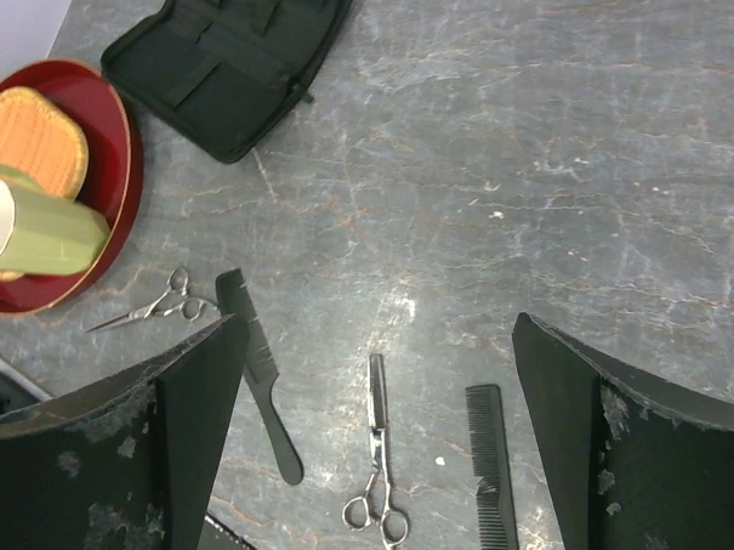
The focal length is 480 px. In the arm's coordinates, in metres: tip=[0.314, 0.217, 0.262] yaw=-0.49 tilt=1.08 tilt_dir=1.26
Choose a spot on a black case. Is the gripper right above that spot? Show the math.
Black case: at (235, 45)
Going straight down, the gripper lands at: (481, 339)
Offset right in the image: about -0.235 m
Offset up in the image: about 0.302 m
Image right, in the arm's axes = (cos(yaw), sin(yaw)) = (cos(-0.49), sin(-0.49)) = (0.882, -0.471)
Image up, in the arm's axes = (-sin(yaw), cos(yaw)) = (0.471, 0.882)
Move = offset right * image right + offset up * image up = -0.235 * (0.882, -0.471) + 0.302 * (0.471, 0.882) = (-0.065, 0.377) m
New position = tip + move = (0.314, 0.217) + (-0.065, 0.377) = (0.249, 0.594) m
Distance to move = sqrt((-0.065)^2 + 0.377^2) = 0.383 m
Lined up (within 0.02 m)? 0.383 >= 0.02, so no
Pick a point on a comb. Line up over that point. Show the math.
Comb: at (483, 398)
Going straight down, the gripper lands at: (481, 339)
Offset right in the image: about -0.001 m
Offset up in the image: about -0.046 m
Image right, in the arm's axes = (cos(yaw), sin(yaw)) = (cos(-0.49), sin(-0.49)) = (0.882, -0.471)
Image up, in the arm's axes = (-sin(yaw), cos(yaw)) = (0.471, 0.882)
Move = offset right * image right + offset up * image up = -0.001 * (0.882, -0.471) + (-0.046) * (0.471, 0.882) = (-0.023, -0.040) m
New position = tip + move = (0.314, 0.217) + (-0.023, -0.040) = (0.291, 0.177) m
Distance to move = sqrt((-0.023)^2 + (-0.040)^2) = 0.046 m
Lined up before the move (within 0.02 m)? 0.046 >= 0.02, so no
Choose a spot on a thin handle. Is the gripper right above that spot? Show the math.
Thin handle: at (289, 465)
Going straight down, the gripper lands at: (481, 339)
Offset right in the image: about -0.173 m
Offset up in the image: about -0.107 m
Image right, in the arm's axes = (cos(yaw), sin(yaw)) = (cos(-0.49), sin(-0.49)) = (0.882, -0.471)
Image up, in the arm's axes = (-sin(yaw), cos(yaw)) = (0.471, 0.882)
Move = offset right * image right + offset up * image up = -0.173 * (0.882, -0.471) + (-0.107) * (0.471, 0.882) = (-0.203, -0.013) m
New position = tip + move = (0.314, 0.217) + (-0.203, -0.013) = (0.111, 0.204) m
Distance to move = sqrt((-0.203)^2 + (-0.013)^2) = 0.203 m
Lined up (within 0.02 m)? 0.203 >= 0.02, so no
